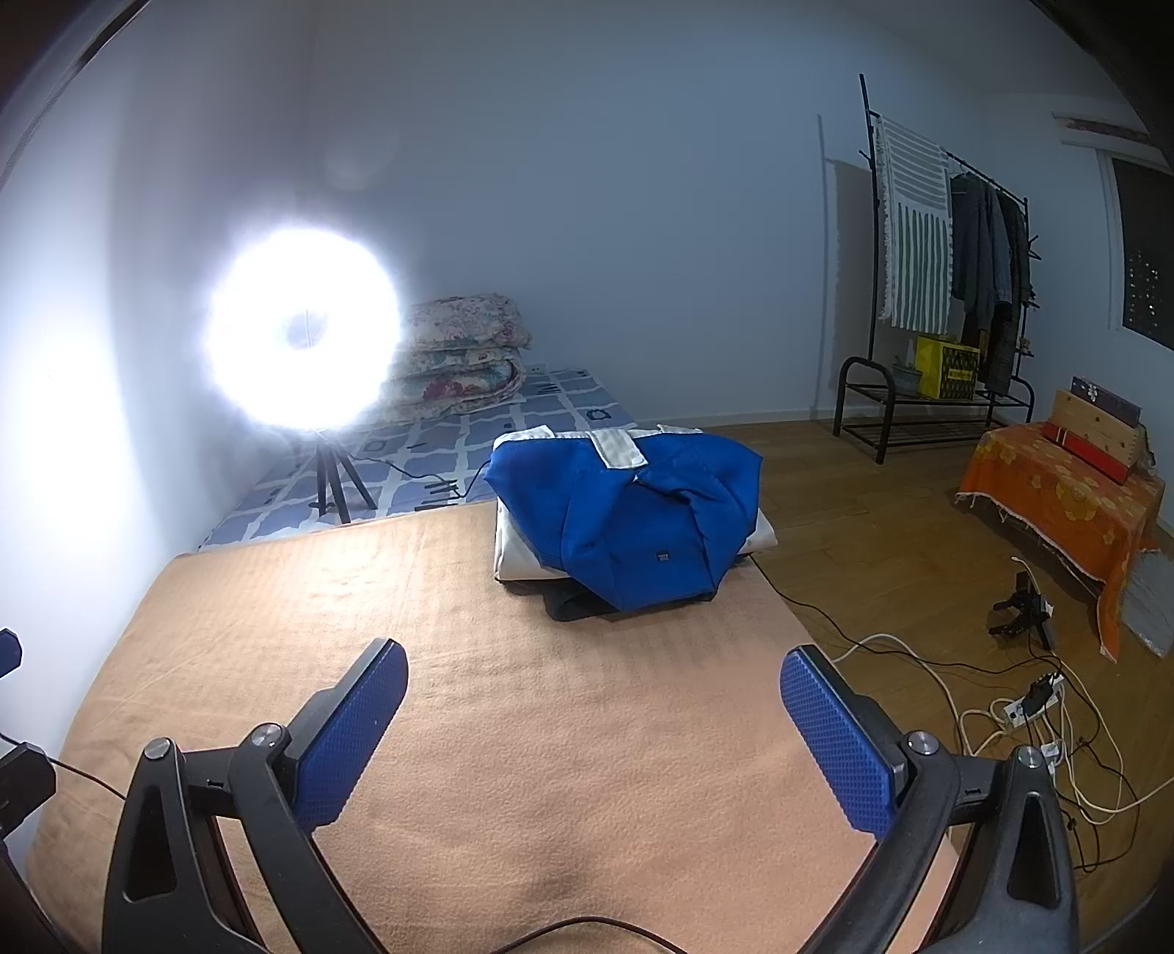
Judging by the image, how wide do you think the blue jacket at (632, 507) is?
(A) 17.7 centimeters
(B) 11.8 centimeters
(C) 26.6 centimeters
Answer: C
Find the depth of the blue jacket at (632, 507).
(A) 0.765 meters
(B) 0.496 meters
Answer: B
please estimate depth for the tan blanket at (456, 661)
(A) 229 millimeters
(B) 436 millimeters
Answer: B
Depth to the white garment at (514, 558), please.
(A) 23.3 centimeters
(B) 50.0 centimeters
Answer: B
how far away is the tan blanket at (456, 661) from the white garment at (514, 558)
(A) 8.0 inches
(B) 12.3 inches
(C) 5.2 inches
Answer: C
